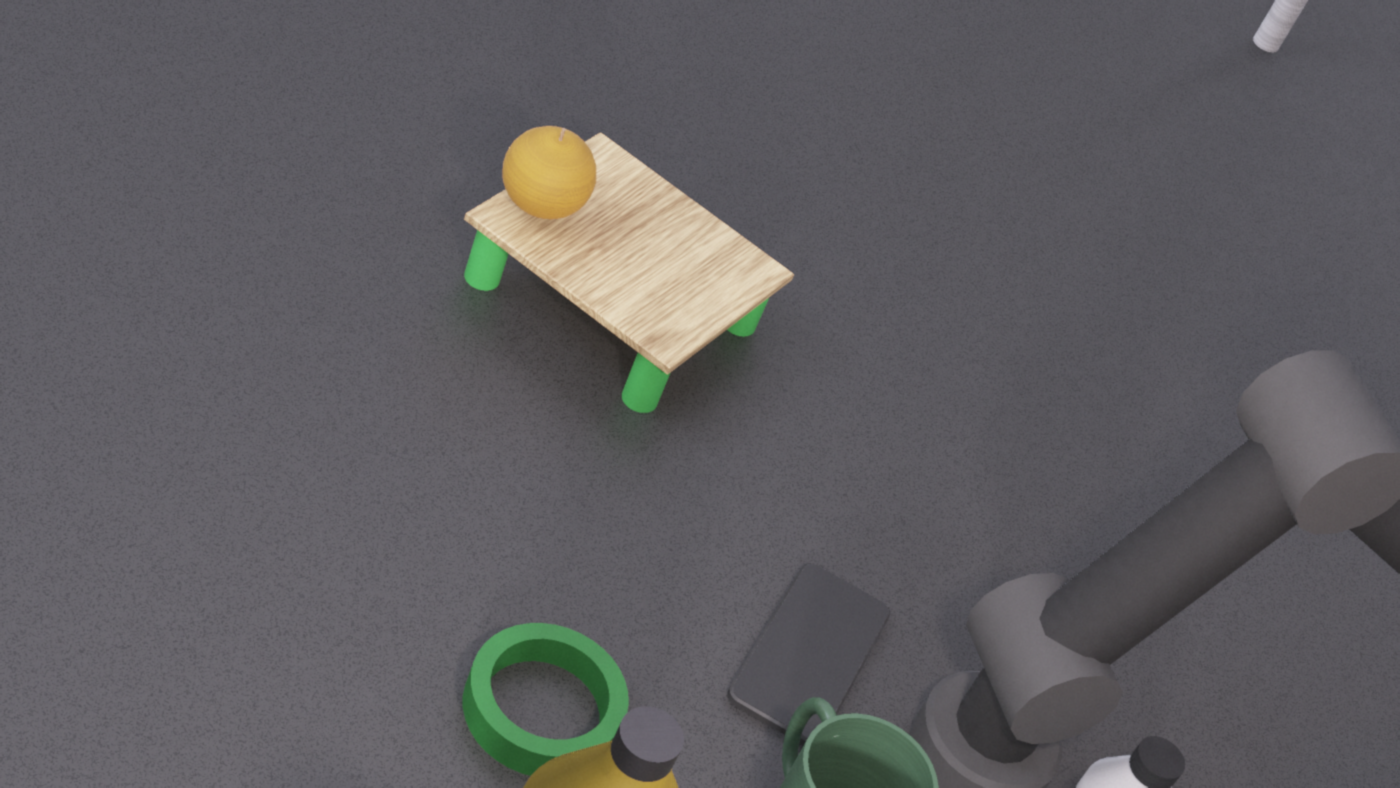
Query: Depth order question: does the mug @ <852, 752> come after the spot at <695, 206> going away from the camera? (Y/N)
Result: N
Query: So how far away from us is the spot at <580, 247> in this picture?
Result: about 155 centimeters
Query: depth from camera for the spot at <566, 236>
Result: about 156 centimeters
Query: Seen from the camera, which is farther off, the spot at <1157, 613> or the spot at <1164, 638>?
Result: the spot at <1164, 638>
